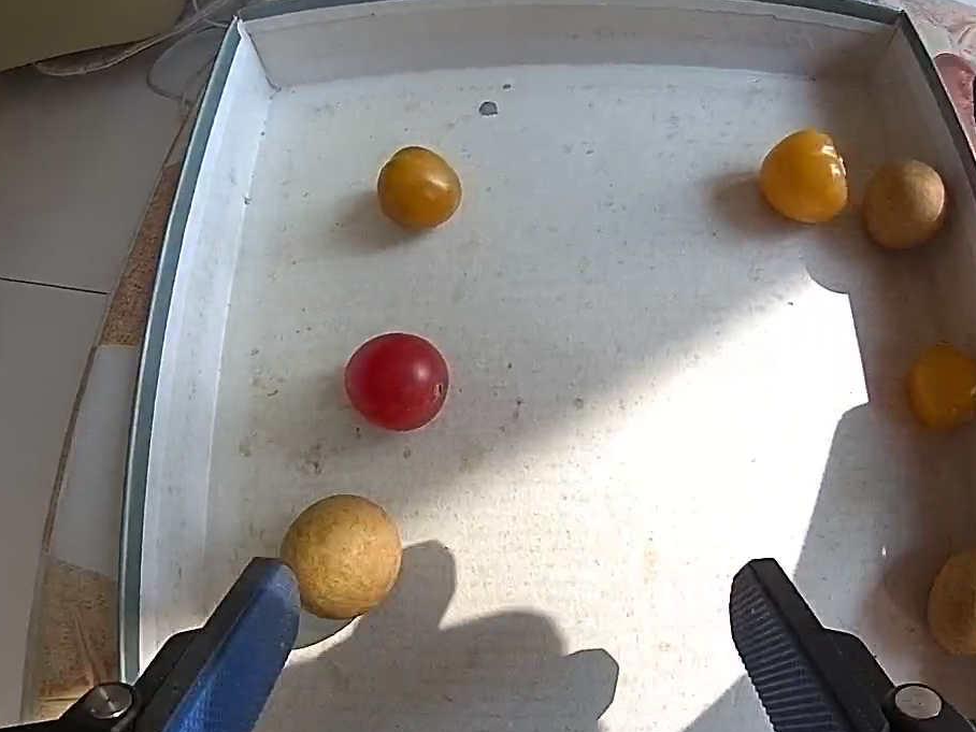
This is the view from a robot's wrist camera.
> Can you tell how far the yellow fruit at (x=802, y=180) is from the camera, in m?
roughly 0.157 metres
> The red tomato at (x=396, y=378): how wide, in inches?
roughly 0.9 inches
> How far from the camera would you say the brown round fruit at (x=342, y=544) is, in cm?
roughly 13.1 centimetres
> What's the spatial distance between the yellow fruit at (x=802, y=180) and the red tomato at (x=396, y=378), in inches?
roughly 4.6 inches
